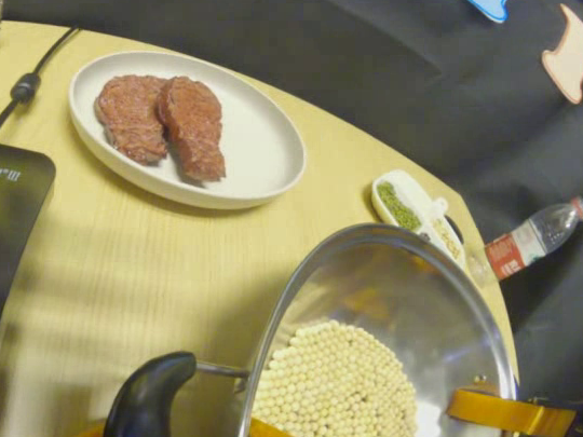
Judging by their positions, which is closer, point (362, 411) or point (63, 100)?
point (362, 411)

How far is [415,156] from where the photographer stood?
0.704m

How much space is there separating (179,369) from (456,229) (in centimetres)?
58.9

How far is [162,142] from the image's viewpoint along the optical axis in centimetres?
25.6

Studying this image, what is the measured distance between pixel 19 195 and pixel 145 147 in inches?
4.97

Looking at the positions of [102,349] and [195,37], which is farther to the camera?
[195,37]

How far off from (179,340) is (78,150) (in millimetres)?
177

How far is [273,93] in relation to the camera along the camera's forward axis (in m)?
0.498

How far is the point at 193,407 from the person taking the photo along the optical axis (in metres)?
0.155

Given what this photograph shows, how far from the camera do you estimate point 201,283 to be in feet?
0.695

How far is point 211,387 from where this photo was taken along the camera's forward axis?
0.554 feet

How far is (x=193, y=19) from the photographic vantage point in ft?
1.355

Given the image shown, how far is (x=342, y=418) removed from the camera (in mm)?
198

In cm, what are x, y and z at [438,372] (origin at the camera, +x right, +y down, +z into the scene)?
(14.8, 14.7, 26.8)

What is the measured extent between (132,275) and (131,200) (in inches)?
2.63

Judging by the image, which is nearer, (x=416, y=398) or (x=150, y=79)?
(x=416, y=398)

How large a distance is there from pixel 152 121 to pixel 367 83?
1.386 ft

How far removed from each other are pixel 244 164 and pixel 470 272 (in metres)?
0.420

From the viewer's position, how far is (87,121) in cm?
23.2

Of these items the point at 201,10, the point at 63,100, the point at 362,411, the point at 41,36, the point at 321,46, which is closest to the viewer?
the point at 362,411

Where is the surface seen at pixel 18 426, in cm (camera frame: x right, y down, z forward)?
(-11.6, 10.9, 9.1)

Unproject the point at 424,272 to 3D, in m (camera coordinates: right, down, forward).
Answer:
(0.111, 0.044, 0.264)

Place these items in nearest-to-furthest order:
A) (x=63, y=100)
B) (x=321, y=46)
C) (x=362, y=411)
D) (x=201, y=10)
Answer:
(x=362, y=411), (x=63, y=100), (x=201, y=10), (x=321, y=46)
